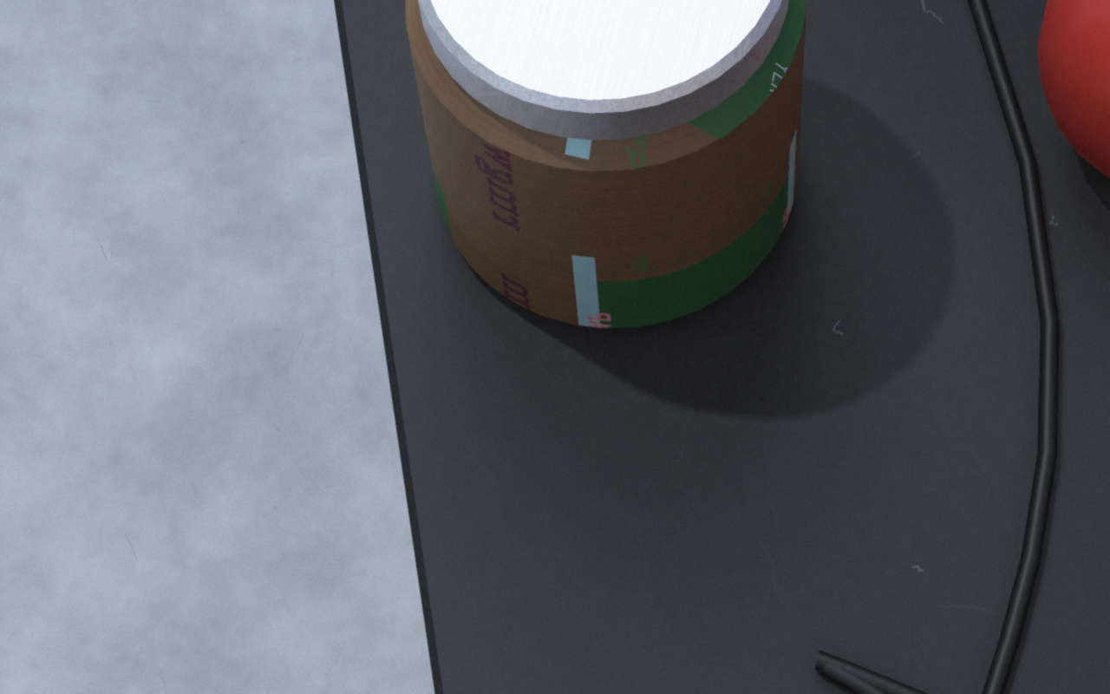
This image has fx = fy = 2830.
<question>Can you tell how far the spot at (x=1013, y=648) is from the camera? In cm, please.</question>
<answer>62.1</answer>
<question>In three-dimensional space, how far apart are the spot at (x=537, y=277) and the spot at (x=1013, y=648)? In cm, please.</question>
<answer>13.5</answer>
<question>The spot at (x=808, y=115) from the spot at (x=419, y=142), distance? In cm, please.</question>
<answer>9.5</answer>
<question>How far is the spot at (x=419, y=142) from where the picture was taken? In cm, please.</question>
<answer>68.9</answer>
